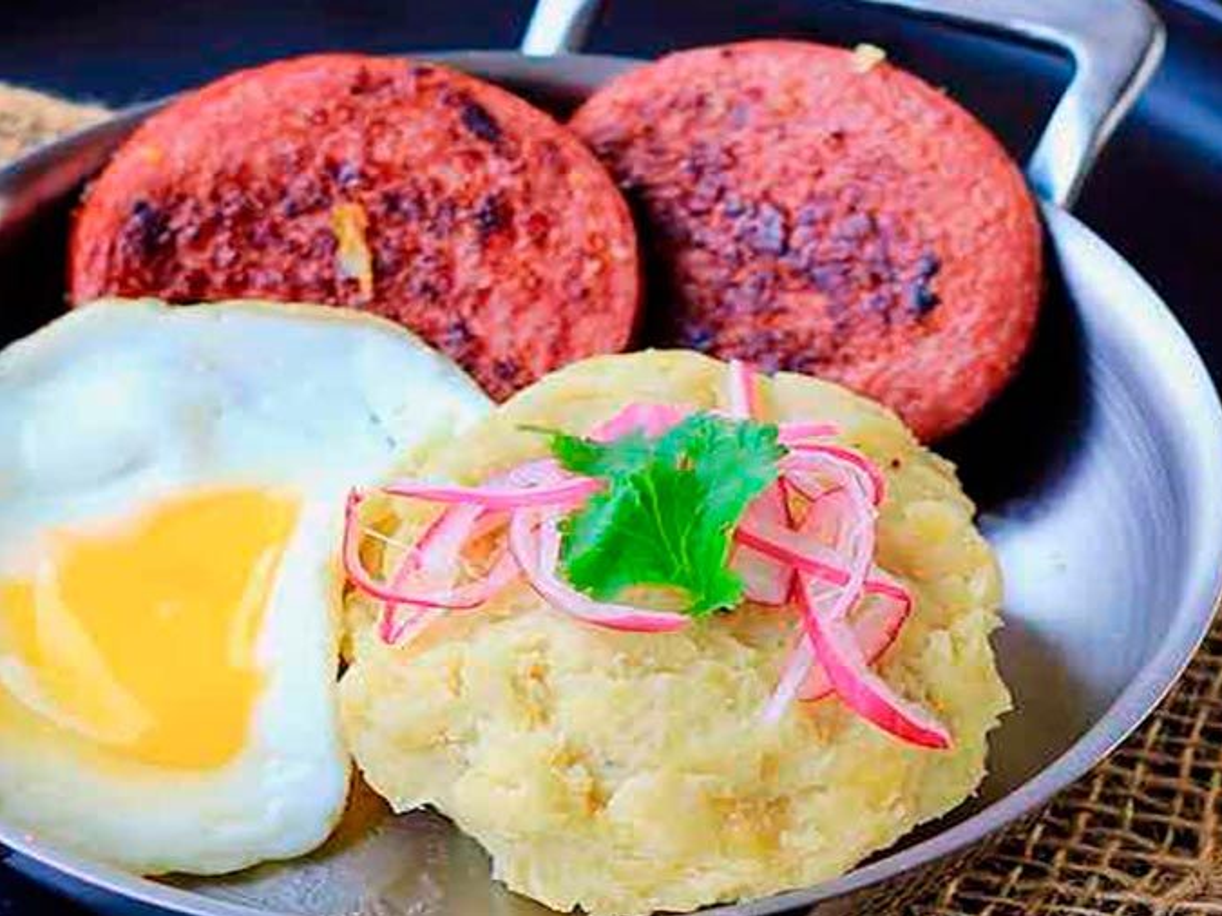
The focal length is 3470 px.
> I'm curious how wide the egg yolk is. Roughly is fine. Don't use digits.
four centimetres
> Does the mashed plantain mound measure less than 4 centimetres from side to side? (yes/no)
no
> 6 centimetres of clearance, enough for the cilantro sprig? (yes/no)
yes
